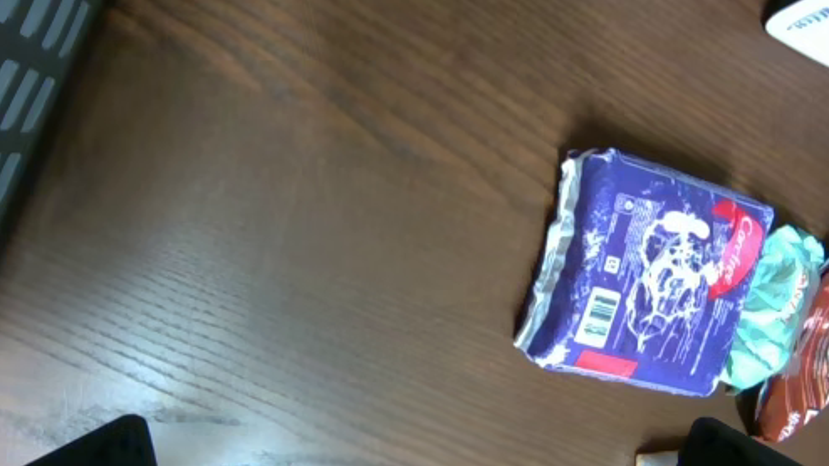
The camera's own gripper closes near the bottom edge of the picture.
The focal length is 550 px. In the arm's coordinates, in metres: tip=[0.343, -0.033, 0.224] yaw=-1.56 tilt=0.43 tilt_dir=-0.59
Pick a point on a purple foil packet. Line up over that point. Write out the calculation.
Purple foil packet: pixel (656, 235)
Going straight down, the gripper lands at: (310, 272)
Offset right in the image ≈ 0.184 m
Offset up in the image ≈ 0.025 m
Image right, in the arm's axes = (cos(yaw), sin(yaw)) = (cos(-1.56), sin(-1.56)) = (0.011, -1.000)
Image up, in the arm's axes = (-sin(yaw), cos(yaw)) = (1.000, 0.011)
Move = offset right · image right + offset up · image up = 0.184 · (0.011, -1.000) + 0.025 · (1.000, 0.011) = (0.027, -0.184) m
New position = tip + move = (0.343, -0.033) + (0.027, -0.184) = (0.370, -0.217) m
Distance to move = √(0.027² + (-0.184)²) = 0.186 m
Lined up to begin with (within 0.02 m)? 0.186 ≥ 0.02, so no
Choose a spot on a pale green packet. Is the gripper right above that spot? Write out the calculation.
Pale green packet: pixel (784, 285)
Going straight down, the gripper lands at: (310, 272)
Offset right in the image ≈ 0.298 m
Offset up in the image ≈ -0.009 m
Image right, in the arm's axes = (cos(yaw), sin(yaw)) = (cos(-1.56), sin(-1.56)) = (0.011, -1.000)
Image up, in the arm's axes = (-sin(yaw), cos(yaw)) = (1.000, 0.011)
Move = offset right · image right + offset up · image up = 0.298 · (0.011, -1.000) + (-0.009) · (1.000, 0.011) = (-0.006, -0.298) m
New position = tip + move = (0.343, -0.033) + (-0.006, -0.298) = (0.337, -0.331) m
Distance to move = √((-0.006)² + (-0.298)²) = 0.298 m
Lined up (within 0.02 m)? 0.298 ≥ 0.02, so no
